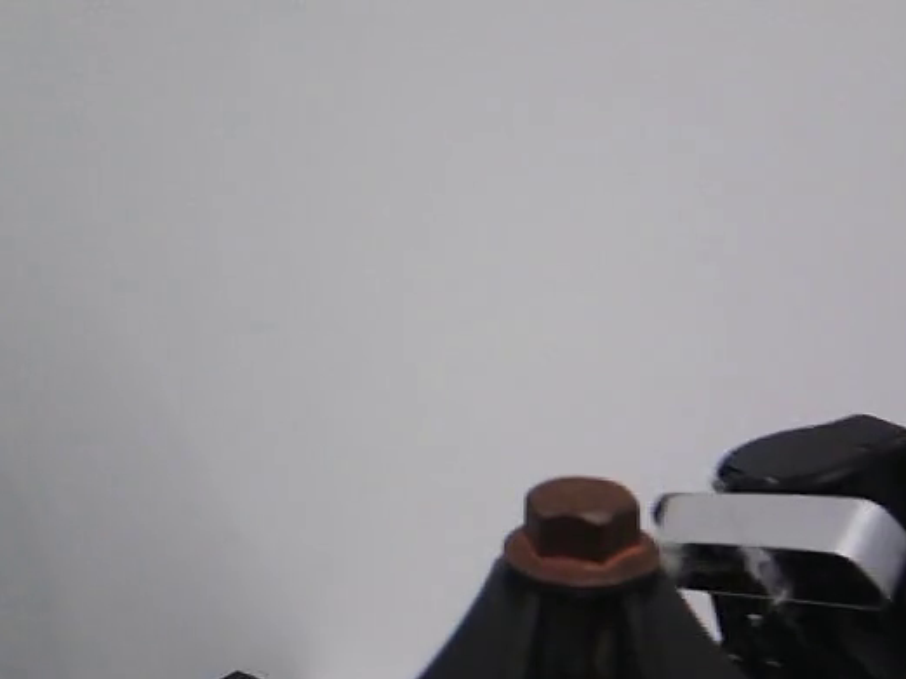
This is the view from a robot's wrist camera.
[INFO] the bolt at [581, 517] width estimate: 13 mm
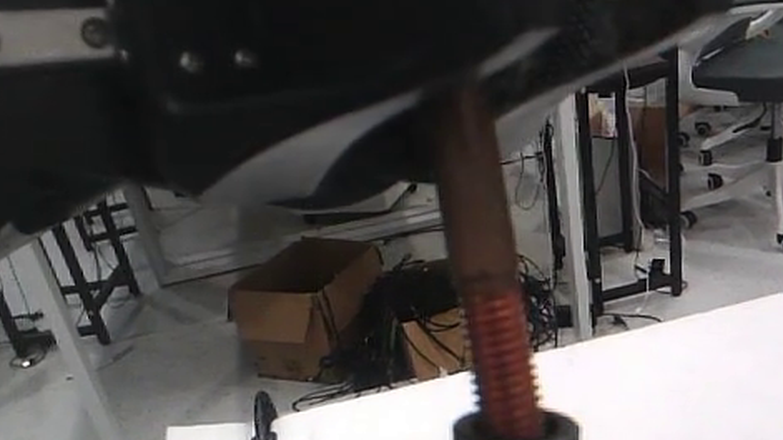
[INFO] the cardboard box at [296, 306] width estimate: 423 mm
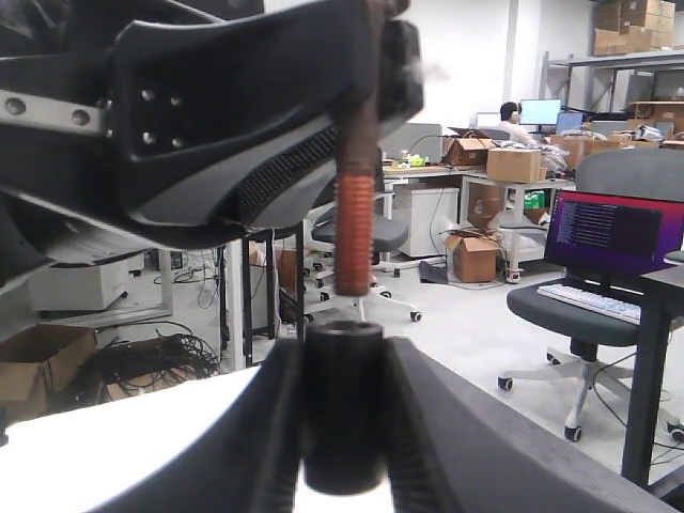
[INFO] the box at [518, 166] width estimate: 204 mm
